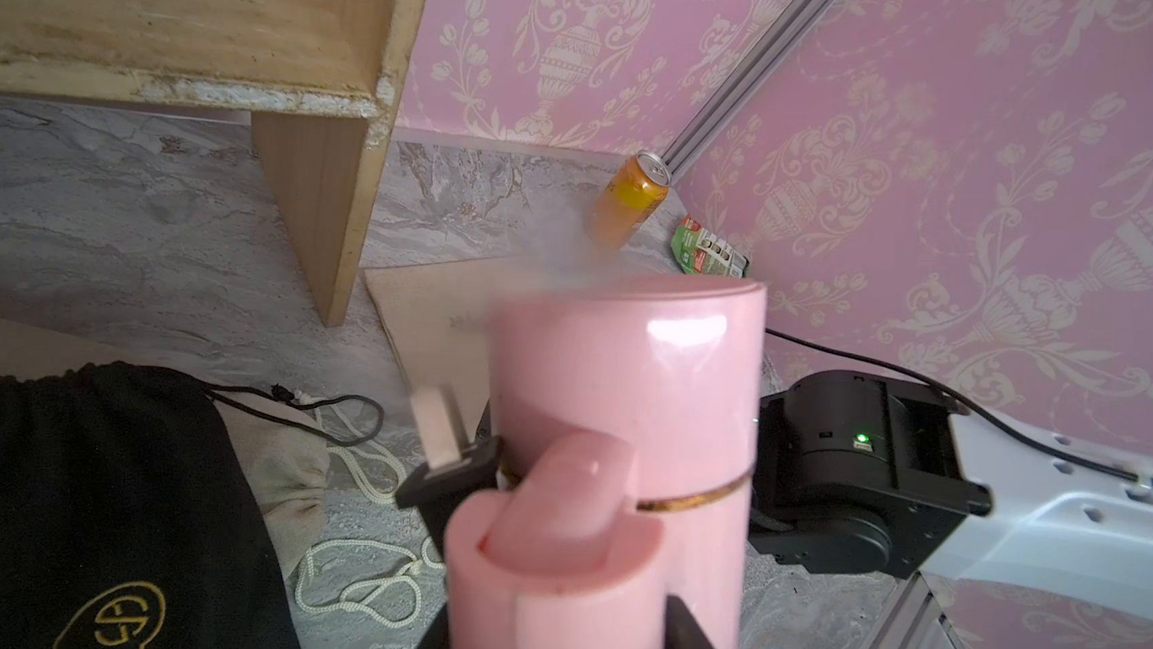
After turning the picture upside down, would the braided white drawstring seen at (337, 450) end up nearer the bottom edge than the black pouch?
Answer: Yes.
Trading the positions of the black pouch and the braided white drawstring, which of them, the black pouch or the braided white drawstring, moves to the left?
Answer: The braided white drawstring.
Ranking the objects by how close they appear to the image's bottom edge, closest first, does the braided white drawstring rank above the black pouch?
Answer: No.
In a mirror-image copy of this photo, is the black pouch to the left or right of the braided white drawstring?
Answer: Right.
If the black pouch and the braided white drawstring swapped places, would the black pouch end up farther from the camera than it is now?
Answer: Yes.
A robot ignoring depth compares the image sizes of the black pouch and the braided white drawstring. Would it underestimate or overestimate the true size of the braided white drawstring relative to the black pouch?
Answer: Underestimate.
